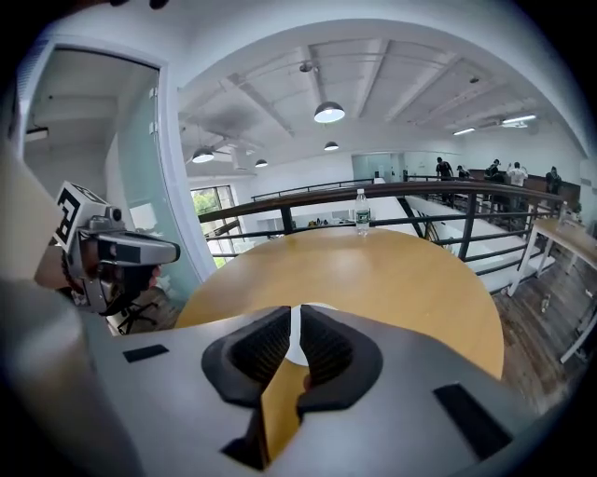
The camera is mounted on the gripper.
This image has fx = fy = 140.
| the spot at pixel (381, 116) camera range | 156.5 in. |
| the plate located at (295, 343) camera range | 9.5 in. |
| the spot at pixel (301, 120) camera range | 164.9 in. |
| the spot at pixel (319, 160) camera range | 216.7 in. |
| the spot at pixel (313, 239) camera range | 29.4 in. |
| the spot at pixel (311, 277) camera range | 18.0 in. |
